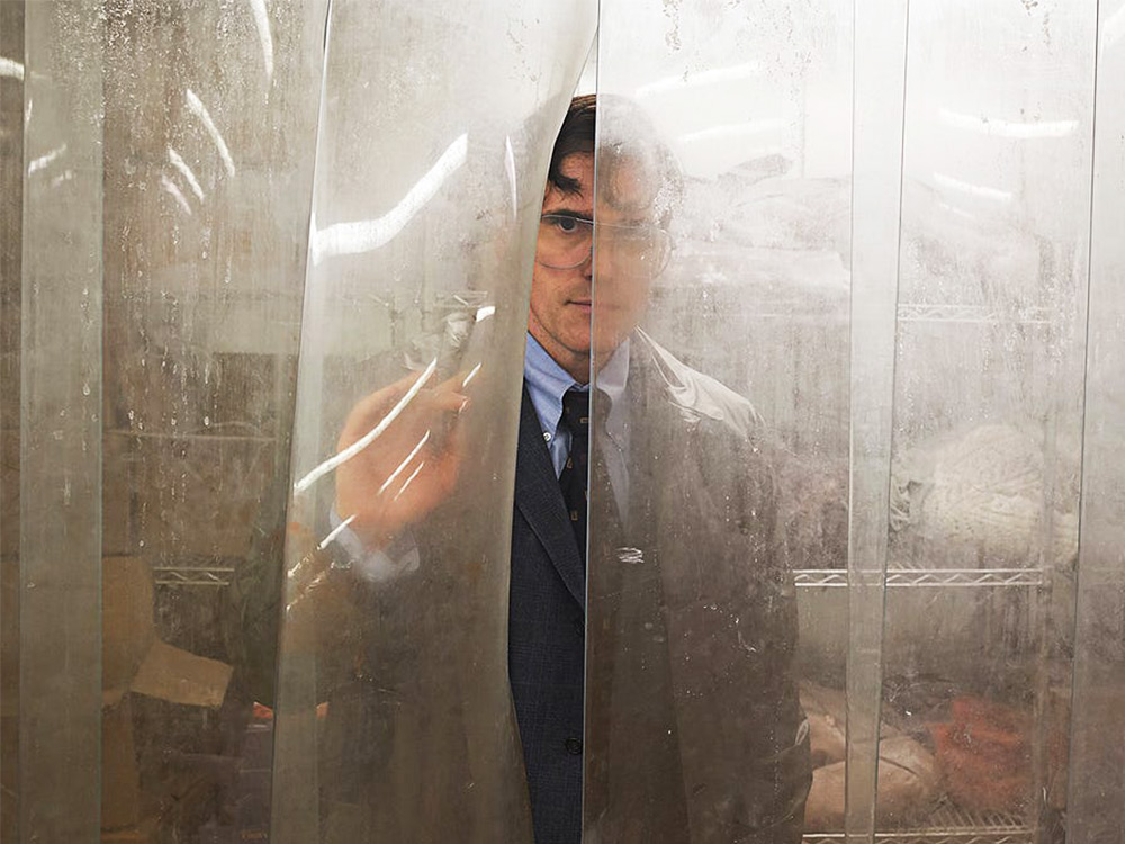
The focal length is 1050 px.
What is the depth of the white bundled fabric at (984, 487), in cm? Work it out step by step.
Edge pixels: (889, 502), (1077, 502)
Physical size ≈ 20.5 cm
Size in pixels = 1077 − 889 = 188 px
Depth = focal length × physical size / size in pixels = 1050 × 20.5 / 188 = 114.5 cm
